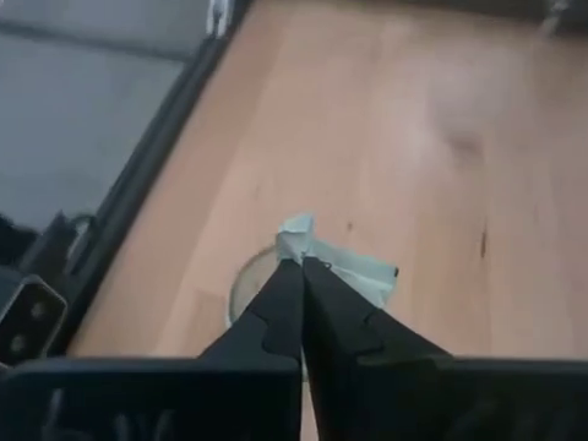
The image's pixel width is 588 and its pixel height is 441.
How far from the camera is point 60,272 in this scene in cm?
22.5

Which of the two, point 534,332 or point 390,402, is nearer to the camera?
point 390,402

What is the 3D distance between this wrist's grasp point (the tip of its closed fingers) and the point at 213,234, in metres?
0.161

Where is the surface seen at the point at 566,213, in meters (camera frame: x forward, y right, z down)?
(0.292, 0.189, -0.005)

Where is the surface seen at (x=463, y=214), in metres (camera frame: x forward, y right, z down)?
(0.285, 0.116, -0.004)

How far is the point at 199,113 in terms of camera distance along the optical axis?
1.063 feet

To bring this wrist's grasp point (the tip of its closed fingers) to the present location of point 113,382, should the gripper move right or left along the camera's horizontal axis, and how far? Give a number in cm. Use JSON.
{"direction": "left", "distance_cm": 1.6}

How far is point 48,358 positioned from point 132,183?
0.125 meters

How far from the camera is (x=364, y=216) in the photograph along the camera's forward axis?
27.8cm

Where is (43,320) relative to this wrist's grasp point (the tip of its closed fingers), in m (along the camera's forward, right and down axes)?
(0.082, -0.129, 0.032)

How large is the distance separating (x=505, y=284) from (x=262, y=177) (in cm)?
17.3

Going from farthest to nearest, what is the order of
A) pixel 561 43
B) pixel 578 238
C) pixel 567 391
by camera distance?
pixel 561 43
pixel 578 238
pixel 567 391

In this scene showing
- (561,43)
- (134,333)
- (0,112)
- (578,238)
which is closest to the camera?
(134,333)

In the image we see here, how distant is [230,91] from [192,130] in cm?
5.6

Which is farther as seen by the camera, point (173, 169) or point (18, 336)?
point (173, 169)

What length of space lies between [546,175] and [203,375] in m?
0.342

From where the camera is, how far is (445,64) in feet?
1.248

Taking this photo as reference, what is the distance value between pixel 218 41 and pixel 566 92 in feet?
1.037

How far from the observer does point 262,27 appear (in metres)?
0.397

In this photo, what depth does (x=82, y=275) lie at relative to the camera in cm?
23.0

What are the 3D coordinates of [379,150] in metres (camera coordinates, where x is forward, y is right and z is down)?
(0.314, 0.065, -0.054)

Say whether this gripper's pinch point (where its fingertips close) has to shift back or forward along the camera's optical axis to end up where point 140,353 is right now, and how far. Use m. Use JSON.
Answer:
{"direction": "forward", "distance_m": 0.105}

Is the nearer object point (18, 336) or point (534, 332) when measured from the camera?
point (18, 336)

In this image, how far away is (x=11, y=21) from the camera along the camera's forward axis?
1578mm

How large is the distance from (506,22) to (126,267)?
1.438 feet

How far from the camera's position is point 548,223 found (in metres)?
0.286

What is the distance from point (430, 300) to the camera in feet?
0.811
